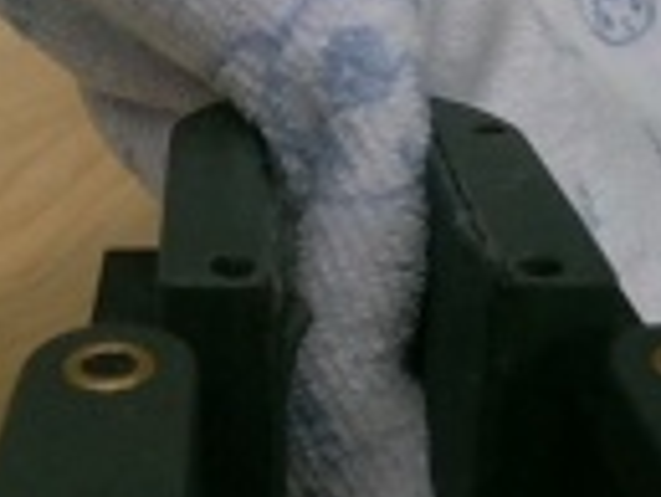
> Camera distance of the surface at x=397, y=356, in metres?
Roughly 0.095 metres.
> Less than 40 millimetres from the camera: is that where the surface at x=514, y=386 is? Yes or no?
No.
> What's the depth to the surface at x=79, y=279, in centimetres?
Roughly 29.3 centimetres.
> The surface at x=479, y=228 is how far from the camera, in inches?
Roughly 3.3 inches.
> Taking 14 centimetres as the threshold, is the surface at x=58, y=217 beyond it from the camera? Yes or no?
Yes.
